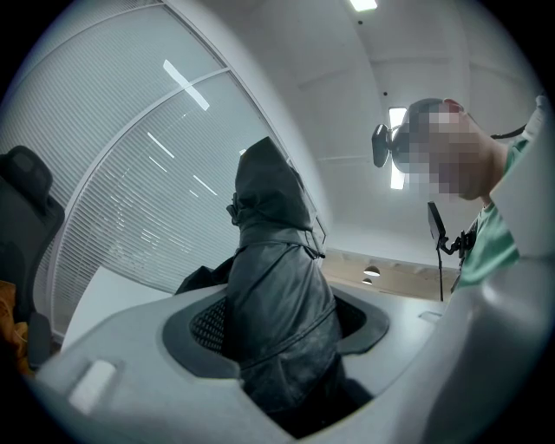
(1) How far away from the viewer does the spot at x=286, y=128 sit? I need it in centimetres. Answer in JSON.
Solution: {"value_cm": 142.1}
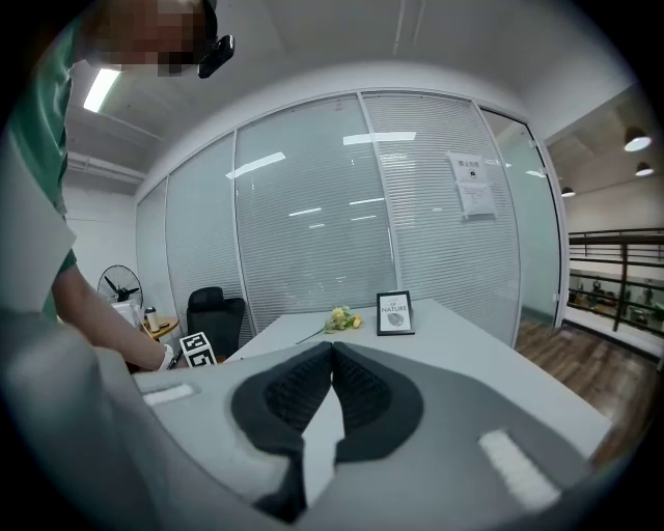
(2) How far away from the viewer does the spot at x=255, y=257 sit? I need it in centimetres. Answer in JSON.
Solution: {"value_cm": 107.6}
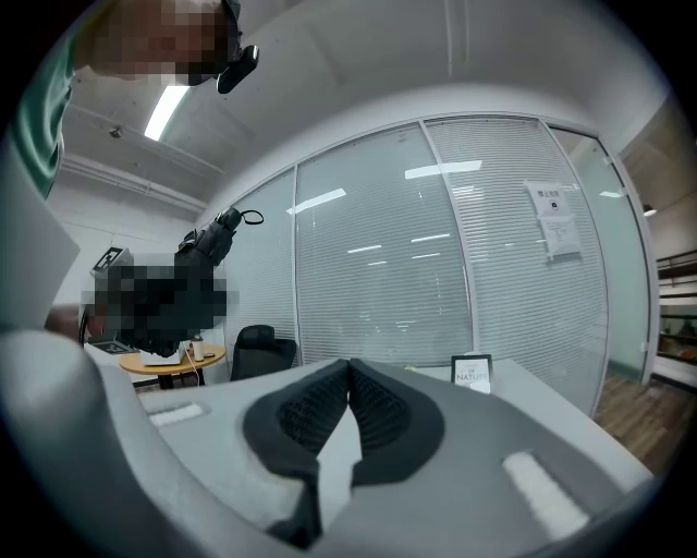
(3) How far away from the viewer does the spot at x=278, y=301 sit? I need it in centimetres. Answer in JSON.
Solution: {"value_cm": 121.2}
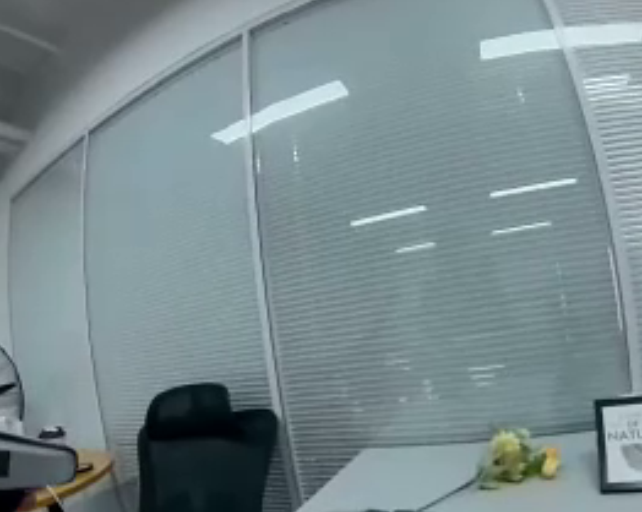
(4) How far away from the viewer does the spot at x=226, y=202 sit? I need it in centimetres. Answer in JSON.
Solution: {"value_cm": 141.5}
